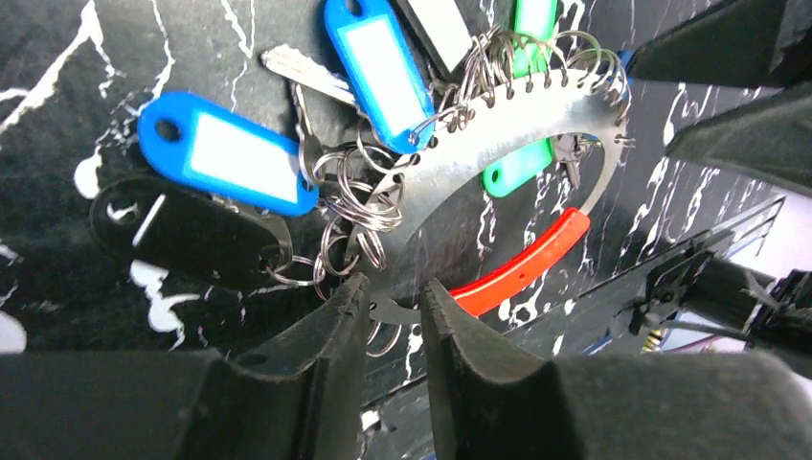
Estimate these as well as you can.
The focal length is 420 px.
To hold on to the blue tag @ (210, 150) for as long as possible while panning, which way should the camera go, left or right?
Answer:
left
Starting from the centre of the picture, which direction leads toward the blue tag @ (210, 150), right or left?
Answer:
left
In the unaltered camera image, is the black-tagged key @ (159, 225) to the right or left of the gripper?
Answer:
left
